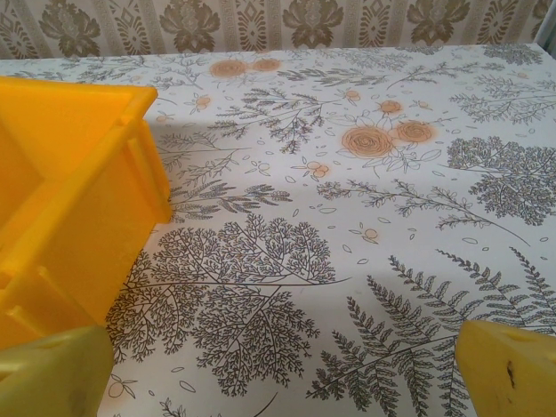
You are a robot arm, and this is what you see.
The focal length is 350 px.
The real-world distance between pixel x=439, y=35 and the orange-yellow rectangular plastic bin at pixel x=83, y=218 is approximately 43.2 cm.
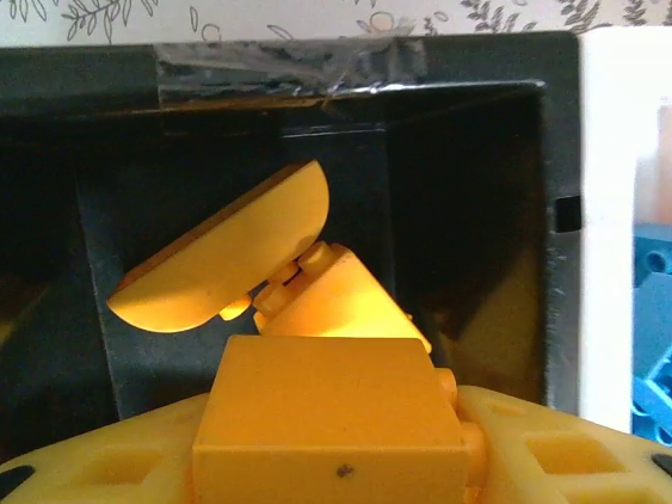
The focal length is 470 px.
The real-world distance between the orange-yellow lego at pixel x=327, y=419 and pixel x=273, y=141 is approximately 10.3 cm.
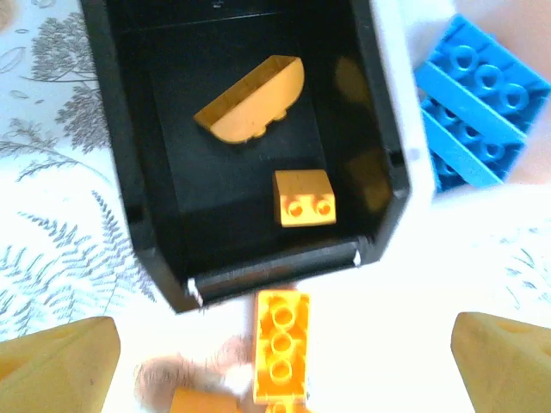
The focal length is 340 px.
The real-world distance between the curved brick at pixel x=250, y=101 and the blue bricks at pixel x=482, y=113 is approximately 11.8 cm.
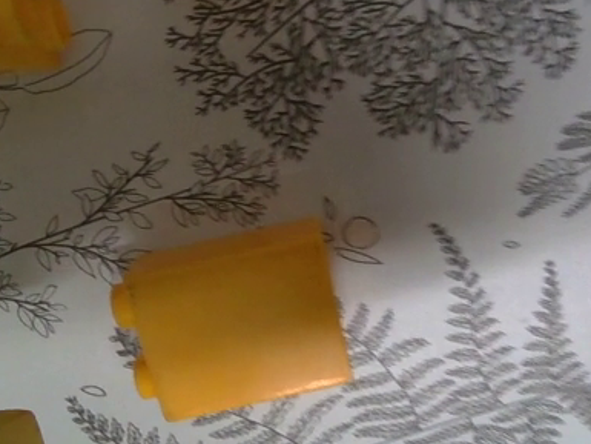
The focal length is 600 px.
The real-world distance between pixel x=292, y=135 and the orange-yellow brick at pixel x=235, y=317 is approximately 3.8 cm.
